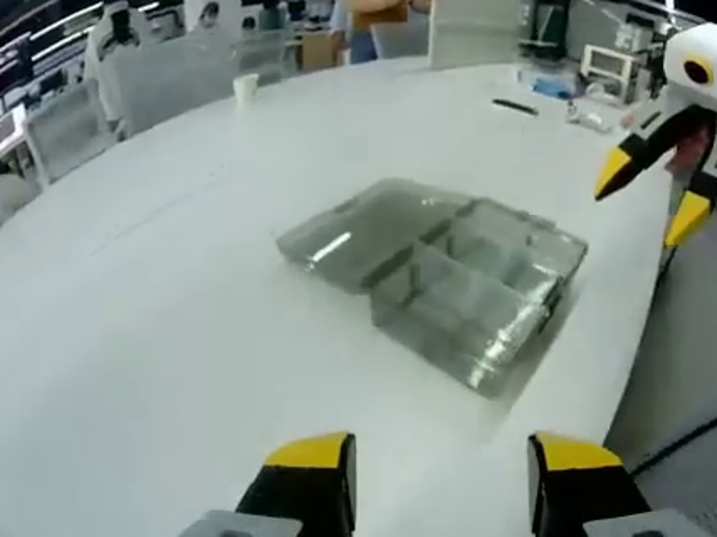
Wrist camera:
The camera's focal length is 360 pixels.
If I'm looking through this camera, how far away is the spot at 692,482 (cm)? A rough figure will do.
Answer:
Its depth is about 10 centimeters.
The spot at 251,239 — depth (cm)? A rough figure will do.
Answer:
Roughly 38 centimeters.
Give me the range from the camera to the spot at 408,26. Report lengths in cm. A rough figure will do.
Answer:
The depth is 137 centimeters.
